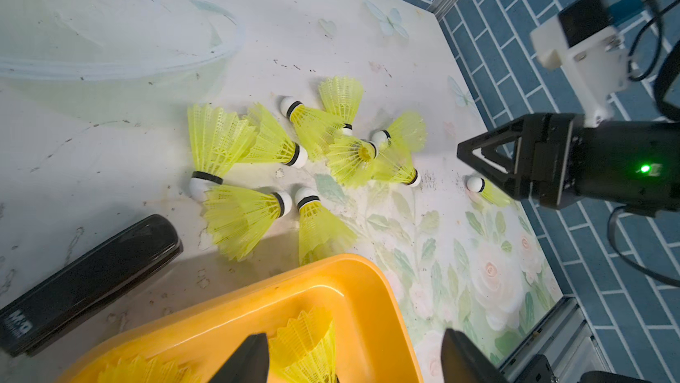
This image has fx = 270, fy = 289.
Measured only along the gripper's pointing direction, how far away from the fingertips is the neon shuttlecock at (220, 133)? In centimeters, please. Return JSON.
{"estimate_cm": 17.8}
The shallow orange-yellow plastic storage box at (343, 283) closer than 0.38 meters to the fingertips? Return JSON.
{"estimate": true}
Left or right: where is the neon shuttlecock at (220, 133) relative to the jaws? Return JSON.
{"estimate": "left"}
